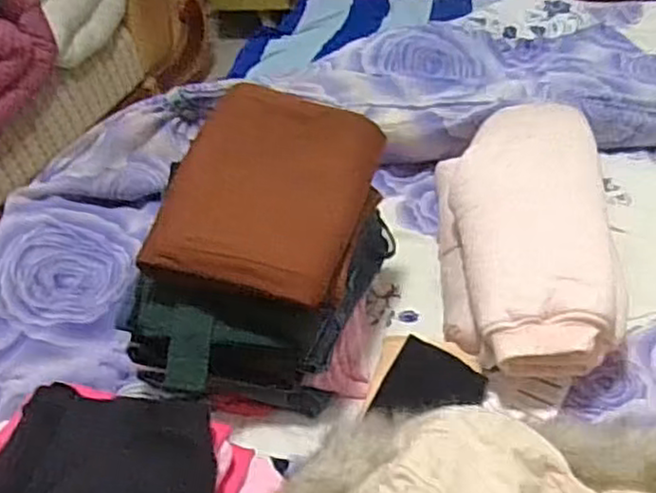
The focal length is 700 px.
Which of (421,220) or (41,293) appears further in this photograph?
(421,220)

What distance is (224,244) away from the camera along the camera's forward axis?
626mm

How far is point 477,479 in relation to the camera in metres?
0.427

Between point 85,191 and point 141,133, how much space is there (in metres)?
0.112

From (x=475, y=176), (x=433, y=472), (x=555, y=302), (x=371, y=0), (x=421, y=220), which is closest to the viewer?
(x=433, y=472)

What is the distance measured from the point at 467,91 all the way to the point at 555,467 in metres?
0.663

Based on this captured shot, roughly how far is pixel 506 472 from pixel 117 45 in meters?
2.110

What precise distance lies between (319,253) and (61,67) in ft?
5.133

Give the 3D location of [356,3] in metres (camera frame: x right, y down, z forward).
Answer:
(0.079, -0.665, 1.903)

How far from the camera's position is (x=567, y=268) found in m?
0.641

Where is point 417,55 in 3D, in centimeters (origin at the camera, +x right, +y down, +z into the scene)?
(14.2, -30.2, 110.0)

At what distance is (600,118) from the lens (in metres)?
0.962

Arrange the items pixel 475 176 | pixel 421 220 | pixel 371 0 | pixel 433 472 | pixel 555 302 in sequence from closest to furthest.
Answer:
1. pixel 433 472
2. pixel 555 302
3. pixel 475 176
4. pixel 421 220
5. pixel 371 0

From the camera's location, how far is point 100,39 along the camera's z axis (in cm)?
212.0

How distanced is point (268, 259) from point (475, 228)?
0.228 m

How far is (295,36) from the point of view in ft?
5.674

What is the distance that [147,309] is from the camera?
63.3 centimetres

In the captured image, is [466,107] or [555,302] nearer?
[555,302]

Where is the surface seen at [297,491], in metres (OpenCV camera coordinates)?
(-0.024, 0.187, 0.531)

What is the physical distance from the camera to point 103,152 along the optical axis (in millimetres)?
958

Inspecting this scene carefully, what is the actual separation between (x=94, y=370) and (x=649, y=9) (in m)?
1.377

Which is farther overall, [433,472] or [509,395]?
[509,395]

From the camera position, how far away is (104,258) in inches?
34.33
